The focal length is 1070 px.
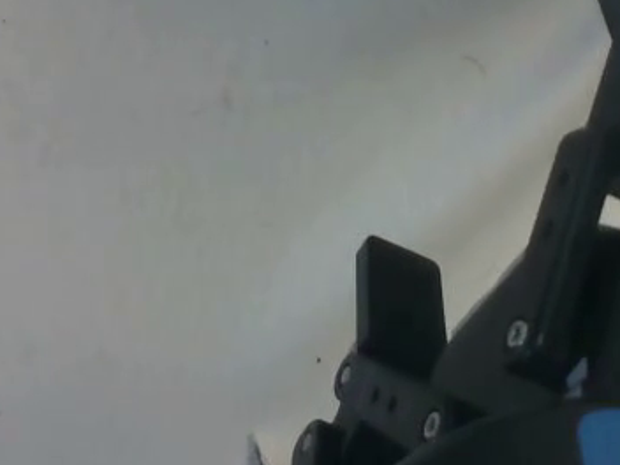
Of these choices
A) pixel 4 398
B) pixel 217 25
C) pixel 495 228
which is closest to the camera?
pixel 217 25

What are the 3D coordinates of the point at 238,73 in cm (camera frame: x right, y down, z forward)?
(-3.6, -8.2, 55.3)

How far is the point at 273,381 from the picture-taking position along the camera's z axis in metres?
0.63

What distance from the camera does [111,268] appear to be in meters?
0.60

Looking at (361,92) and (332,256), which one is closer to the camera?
(361,92)

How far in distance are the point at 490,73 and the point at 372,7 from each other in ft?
0.23

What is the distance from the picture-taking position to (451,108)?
0.56 metres

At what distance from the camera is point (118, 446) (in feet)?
2.13

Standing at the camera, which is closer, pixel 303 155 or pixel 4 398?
pixel 303 155

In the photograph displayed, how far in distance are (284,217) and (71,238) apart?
0.12 meters

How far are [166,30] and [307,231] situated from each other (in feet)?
0.43

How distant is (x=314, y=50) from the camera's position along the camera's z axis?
0.55 m

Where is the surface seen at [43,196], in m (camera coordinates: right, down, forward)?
(-0.142, -0.019, 0.580)

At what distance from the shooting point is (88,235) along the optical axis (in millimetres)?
590

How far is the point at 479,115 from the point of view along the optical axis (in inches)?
22.19

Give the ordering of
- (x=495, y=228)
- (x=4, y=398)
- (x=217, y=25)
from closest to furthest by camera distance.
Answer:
(x=217, y=25), (x=495, y=228), (x=4, y=398)

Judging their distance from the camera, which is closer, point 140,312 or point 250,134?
point 250,134

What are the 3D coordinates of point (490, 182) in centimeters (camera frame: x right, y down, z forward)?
(9.8, -2.7, 58.0)

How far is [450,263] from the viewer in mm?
599

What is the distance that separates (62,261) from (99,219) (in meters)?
0.03

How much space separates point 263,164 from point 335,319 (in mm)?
103

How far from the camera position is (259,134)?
567 mm

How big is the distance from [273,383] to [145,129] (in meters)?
0.17
